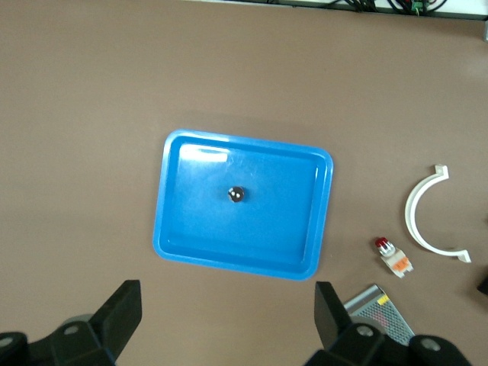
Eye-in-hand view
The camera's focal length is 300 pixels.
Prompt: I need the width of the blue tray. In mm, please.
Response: 337 mm

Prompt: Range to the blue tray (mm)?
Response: 622 mm

